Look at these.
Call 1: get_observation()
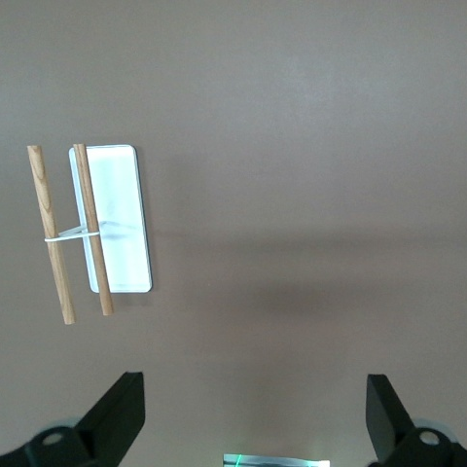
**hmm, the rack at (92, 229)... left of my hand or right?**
Left.

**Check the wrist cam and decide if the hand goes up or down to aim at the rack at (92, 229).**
Up.

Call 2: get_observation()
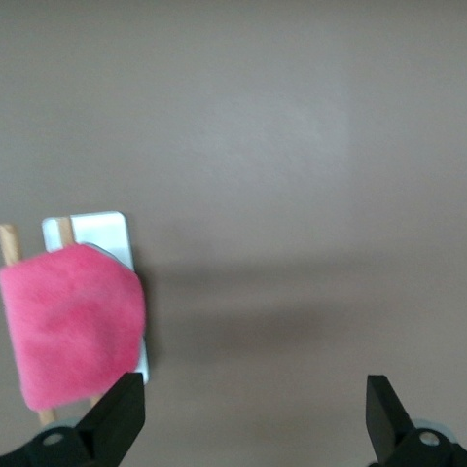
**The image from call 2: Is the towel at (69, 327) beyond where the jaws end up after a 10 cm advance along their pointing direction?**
Yes.

